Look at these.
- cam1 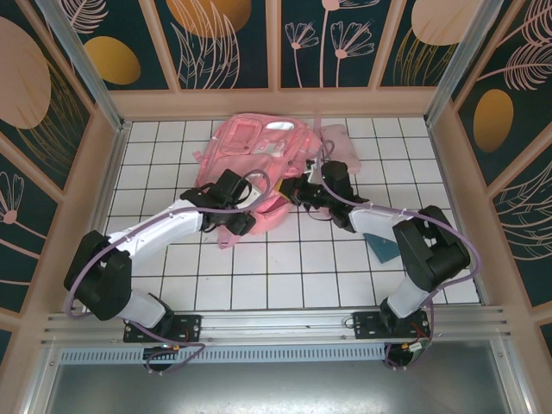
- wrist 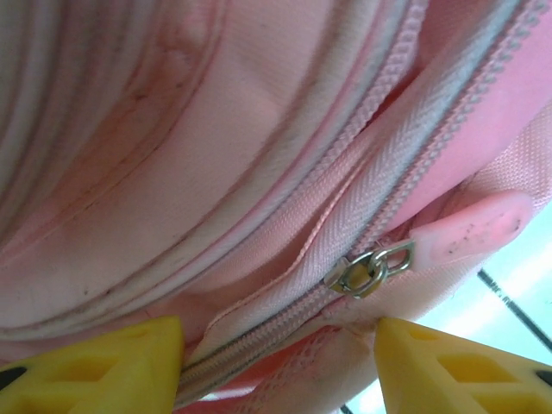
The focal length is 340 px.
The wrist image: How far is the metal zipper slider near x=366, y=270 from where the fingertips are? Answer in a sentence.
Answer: The fingertips are 30mm from the metal zipper slider near x=366, y=270.
